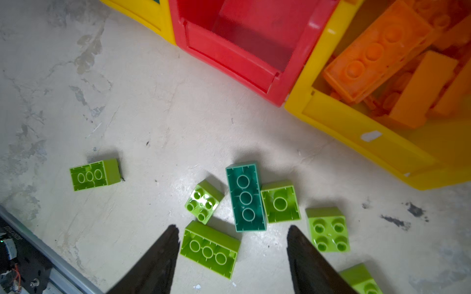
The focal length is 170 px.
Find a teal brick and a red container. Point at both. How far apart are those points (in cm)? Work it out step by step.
Teal brick: at (242, 176), depth ≈ 17.4 cm
Red container: at (254, 38), depth ≈ 17.4 cm
Offset in the image plane ≈ 13.6 cm
Depth offset = 17.4 - 17.4 = 0.0 cm
Distance = √(offset in the image plane² + depth offset²) = √(13.6² + 0.0²) = 13.6 cm
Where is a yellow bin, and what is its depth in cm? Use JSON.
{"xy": [425, 155], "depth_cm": 11.1}
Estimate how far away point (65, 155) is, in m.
0.26
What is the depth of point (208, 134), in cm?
19.7
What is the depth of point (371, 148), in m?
0.13
